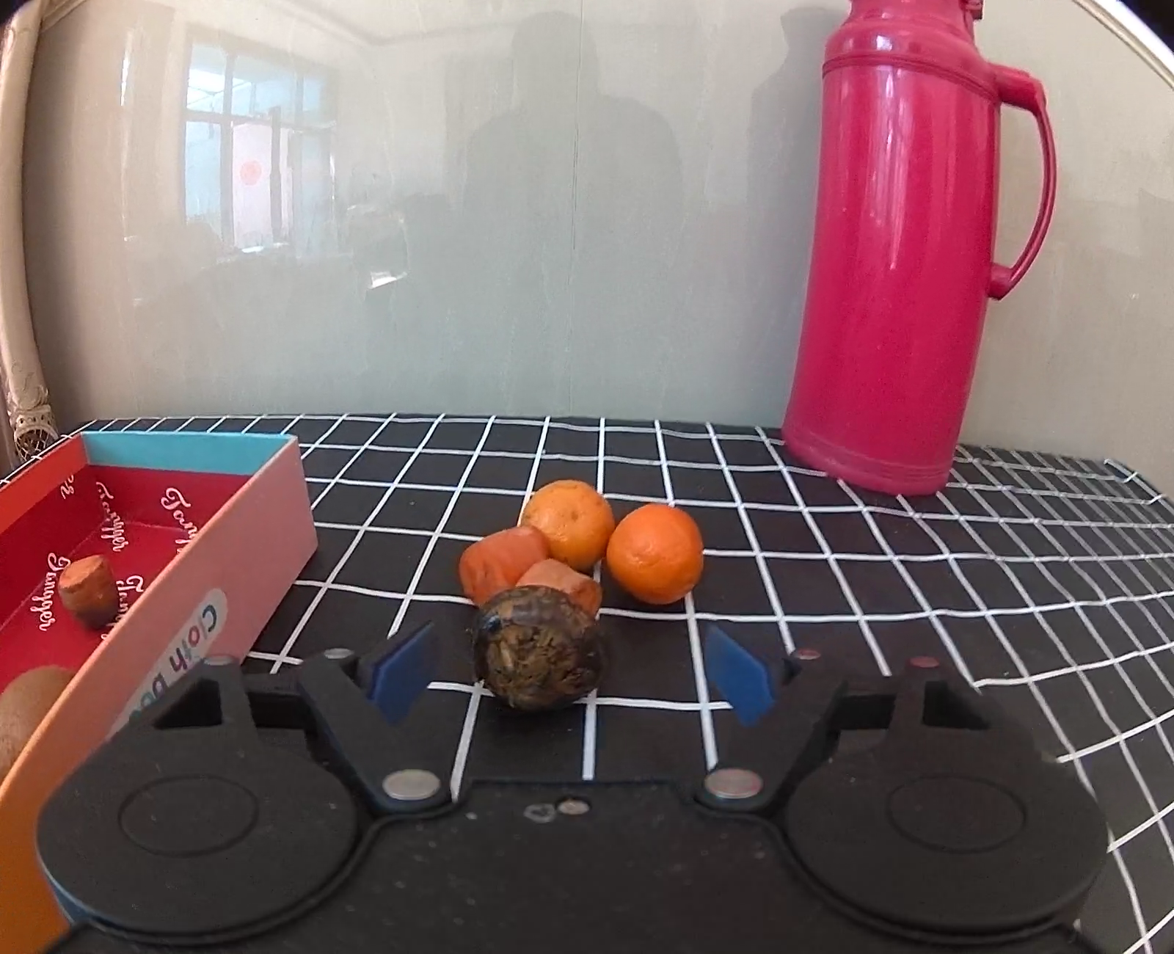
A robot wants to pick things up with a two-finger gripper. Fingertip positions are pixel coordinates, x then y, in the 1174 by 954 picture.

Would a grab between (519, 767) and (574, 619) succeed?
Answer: Yes

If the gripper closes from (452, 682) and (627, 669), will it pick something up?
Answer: Yes

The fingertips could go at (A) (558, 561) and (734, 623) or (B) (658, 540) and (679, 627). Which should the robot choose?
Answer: B

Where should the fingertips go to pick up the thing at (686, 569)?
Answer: [[605, 621], [707, 552]]

